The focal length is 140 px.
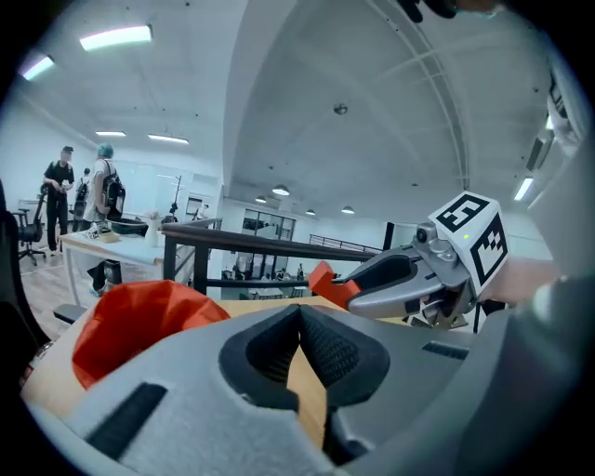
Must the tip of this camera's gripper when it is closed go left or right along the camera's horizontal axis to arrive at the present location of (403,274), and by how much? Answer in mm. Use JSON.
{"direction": "right", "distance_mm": 139}

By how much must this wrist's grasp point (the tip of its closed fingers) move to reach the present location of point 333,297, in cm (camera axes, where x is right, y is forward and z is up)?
(3.5, 4.4, -2.0)

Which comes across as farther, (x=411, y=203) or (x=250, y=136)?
(x=411, y=203)

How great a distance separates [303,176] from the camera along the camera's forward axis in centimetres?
499.8

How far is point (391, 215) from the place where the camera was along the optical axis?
4758 mm

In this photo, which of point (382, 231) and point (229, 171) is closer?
point (229, 171)

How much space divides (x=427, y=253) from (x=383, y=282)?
76 millimetres

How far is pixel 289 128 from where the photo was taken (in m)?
2.77

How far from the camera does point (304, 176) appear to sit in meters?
4.98

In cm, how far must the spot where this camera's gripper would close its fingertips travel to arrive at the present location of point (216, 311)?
11.8

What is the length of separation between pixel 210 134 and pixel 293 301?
488.3 cm

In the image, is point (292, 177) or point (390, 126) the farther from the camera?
point (292, 177)

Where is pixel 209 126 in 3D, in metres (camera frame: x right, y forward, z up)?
(-2.429, 2.962, 3.027)

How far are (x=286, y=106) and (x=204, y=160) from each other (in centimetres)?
319.9

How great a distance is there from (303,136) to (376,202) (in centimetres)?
399.5

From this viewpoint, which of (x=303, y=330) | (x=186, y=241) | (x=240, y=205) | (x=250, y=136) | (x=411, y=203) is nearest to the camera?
(x=303, y=330)

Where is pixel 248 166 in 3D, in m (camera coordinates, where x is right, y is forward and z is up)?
(-1.788, 4.780, 2.546)

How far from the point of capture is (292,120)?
2.51 metres

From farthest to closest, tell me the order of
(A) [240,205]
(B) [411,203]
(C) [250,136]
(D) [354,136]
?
(A) [240,205] → (B) [411,203] → (C) [250,136] → (D) [354,136]

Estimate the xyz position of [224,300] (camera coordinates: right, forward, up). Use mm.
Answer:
(-298, 512, -272)

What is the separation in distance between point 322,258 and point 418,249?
0.75 m

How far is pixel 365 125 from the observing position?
2213mm

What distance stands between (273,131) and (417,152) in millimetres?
3497

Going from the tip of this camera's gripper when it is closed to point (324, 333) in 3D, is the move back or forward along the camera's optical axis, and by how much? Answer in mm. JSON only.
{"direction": "back", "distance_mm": 37}

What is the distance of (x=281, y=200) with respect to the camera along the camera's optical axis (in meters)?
7.11

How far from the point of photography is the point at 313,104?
6.634 feet

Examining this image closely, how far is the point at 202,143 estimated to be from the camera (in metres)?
3.36
